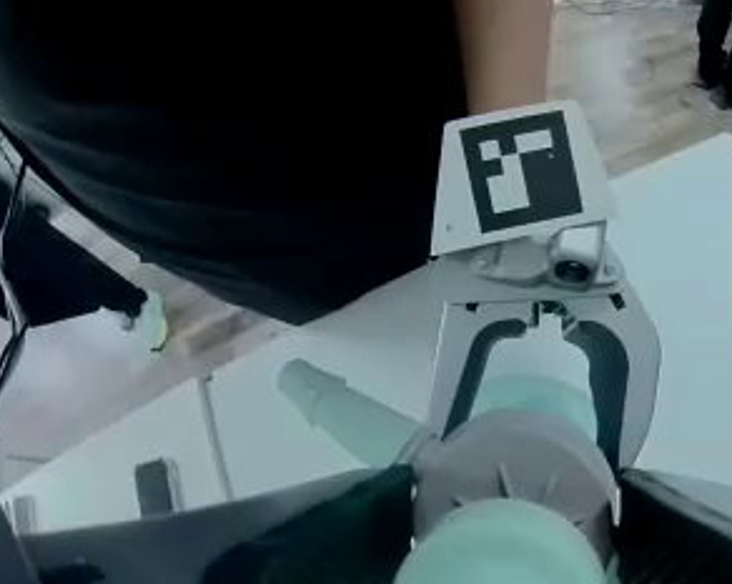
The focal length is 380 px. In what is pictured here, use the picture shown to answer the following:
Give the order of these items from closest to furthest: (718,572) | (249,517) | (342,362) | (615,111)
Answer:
(718,572) → (249,517) → (342,362) → (615,111)

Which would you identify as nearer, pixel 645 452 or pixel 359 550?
pixel 359 550

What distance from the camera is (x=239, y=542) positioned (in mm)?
53

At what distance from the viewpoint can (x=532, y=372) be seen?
14.03 inches

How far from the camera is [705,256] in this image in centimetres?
30.8

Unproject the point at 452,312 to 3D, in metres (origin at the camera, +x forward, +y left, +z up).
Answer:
(0.196, -0.044, -0.011)

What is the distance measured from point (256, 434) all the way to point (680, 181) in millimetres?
612

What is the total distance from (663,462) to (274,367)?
445mm

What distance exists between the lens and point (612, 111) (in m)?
1.22

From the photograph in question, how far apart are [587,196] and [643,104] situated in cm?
162.7

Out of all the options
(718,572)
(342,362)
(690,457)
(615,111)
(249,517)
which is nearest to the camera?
(718,572)

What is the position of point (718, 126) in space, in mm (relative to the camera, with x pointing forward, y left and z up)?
(1004, -1363, 717)

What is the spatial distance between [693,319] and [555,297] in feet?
0.88

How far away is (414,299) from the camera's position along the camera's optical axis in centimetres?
42.7

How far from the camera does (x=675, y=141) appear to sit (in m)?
1.07

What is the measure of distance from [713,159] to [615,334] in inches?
16.26

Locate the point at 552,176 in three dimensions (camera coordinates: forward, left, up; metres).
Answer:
(0.150, -0.080, 0.053)

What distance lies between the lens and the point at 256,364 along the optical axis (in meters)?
0.49

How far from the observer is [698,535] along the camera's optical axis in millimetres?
39

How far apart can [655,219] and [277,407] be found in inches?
19.87

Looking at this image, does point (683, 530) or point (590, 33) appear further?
point (590, 33)

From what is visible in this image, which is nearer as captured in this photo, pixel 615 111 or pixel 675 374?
pixel 675 374

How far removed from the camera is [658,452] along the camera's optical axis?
0.27m
